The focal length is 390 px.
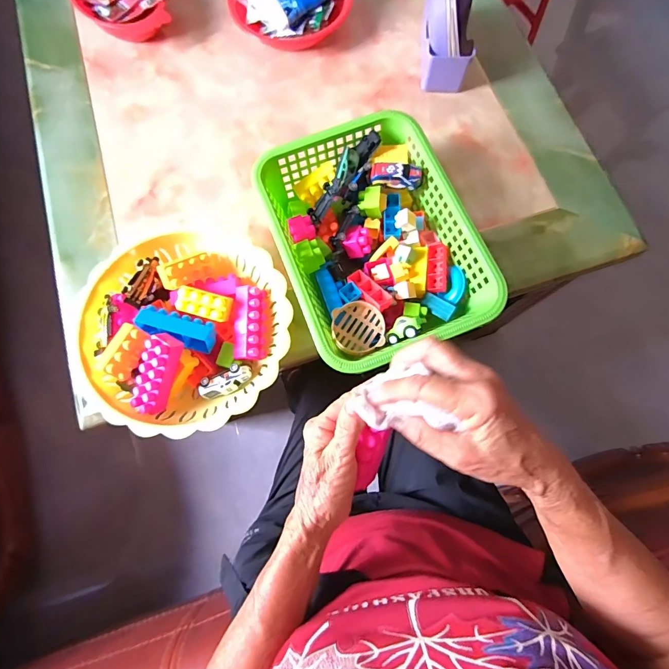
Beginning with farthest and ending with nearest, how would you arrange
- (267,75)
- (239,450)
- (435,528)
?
(239,450), (267,75), (435,528)

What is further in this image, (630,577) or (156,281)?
(156,281)

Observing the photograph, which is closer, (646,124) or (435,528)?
(435,528)

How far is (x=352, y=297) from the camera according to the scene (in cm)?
46.9

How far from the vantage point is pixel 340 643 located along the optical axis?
25.3cm

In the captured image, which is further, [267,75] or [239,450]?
[239,450]

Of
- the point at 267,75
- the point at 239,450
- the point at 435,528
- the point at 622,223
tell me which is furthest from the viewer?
the point at 239,450

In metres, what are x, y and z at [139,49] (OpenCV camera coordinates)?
(-0.320, -0.468, 0.625)

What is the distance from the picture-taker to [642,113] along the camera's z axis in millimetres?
1351

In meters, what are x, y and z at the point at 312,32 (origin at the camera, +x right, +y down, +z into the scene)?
(-0.034, -0.467, 0.593)

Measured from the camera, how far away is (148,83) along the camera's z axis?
0.610 metres

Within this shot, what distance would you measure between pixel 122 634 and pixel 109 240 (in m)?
0.618

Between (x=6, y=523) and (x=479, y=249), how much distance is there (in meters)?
1.044

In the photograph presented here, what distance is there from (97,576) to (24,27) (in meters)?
1.248

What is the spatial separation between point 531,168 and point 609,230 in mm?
135

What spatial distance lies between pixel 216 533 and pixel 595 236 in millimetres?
899

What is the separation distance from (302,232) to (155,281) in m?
0.194

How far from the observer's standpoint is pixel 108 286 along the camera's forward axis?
0.460 meters

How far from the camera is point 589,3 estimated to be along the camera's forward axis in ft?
4.660

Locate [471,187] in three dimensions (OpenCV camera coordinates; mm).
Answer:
(198, -214, 561)

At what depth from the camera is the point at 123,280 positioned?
470 millimetres

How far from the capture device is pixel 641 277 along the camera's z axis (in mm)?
1230

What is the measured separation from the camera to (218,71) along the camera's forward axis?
23.82 inches
